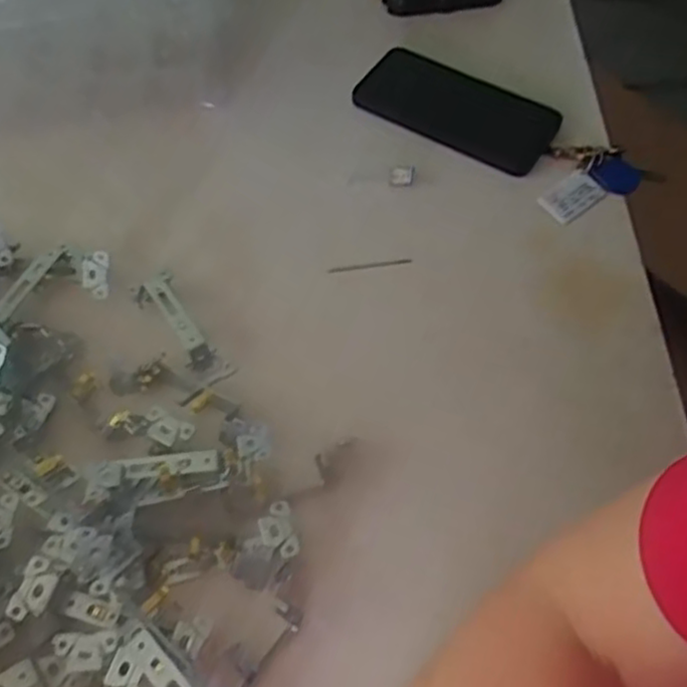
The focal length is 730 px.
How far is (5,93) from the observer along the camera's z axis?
1.887 feet

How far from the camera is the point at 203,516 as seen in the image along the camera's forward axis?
1.426ft

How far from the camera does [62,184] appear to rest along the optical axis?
592 millimetres

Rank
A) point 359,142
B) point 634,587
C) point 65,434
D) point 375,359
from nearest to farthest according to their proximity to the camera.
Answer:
1. point 634,587
2. point 65,434
3. point 375,359
4. point 359,142

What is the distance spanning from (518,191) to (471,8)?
218mm

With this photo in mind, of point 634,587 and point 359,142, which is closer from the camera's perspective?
point 634,587

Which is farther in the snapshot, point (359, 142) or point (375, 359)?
point (359, 142)

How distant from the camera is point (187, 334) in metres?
0.48

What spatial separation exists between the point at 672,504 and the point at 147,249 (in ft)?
1.35

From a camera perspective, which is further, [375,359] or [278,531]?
[375,359]

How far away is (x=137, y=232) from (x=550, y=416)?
33.9cm

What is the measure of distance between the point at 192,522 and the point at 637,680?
0.25 meters

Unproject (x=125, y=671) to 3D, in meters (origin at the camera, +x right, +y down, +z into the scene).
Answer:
(-0.114, 0.171, 0.381)

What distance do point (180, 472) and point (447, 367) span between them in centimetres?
20.2

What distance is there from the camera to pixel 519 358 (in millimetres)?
515

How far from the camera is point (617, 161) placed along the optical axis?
57.1 cm

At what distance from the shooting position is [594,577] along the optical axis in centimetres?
32.9

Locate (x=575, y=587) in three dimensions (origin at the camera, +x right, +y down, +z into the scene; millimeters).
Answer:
(104, 110, 329)

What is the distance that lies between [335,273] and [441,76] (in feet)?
0.75

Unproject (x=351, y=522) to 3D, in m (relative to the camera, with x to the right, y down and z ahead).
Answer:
(0.005, 0.108, 0.439)

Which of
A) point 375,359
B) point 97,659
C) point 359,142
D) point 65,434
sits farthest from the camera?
point 359,142

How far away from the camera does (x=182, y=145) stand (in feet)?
1.98

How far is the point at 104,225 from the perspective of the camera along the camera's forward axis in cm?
57.4
